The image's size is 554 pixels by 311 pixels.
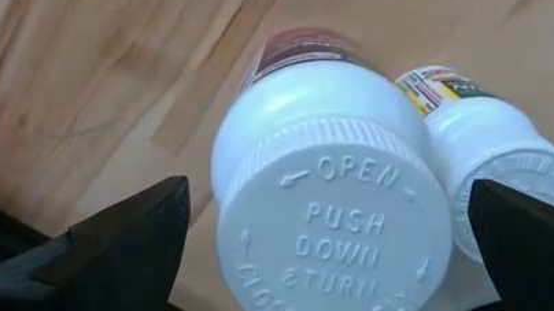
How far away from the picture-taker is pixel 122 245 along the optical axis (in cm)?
7.4

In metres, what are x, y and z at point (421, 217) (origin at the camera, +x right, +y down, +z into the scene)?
(0.041, 0.017, 0.124)

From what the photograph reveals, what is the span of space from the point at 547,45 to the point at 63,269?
264mm

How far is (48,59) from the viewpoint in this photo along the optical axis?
23.8cm

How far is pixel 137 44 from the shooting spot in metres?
0.23

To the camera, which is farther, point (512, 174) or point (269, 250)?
point (512, 174)

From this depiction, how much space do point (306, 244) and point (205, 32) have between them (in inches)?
5.80

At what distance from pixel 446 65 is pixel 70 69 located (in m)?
0.21

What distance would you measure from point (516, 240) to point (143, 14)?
0.20 meters

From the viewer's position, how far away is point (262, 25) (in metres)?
0.23

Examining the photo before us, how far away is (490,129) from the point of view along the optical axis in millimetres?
161

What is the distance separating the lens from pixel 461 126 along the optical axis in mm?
167

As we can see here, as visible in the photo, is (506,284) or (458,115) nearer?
(506,284)

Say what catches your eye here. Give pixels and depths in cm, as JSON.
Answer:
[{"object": "larger white medicine bottle", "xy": [331, 221], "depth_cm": 12.4}, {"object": "smaller white bottle", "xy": [495, 152], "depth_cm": 15.2}]

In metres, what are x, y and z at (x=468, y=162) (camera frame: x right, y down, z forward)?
(0.069, 0.002, 0.157)

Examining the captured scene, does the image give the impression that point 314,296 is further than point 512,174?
No

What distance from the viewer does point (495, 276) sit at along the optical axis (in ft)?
0.30

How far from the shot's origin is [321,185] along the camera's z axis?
120 millimetres
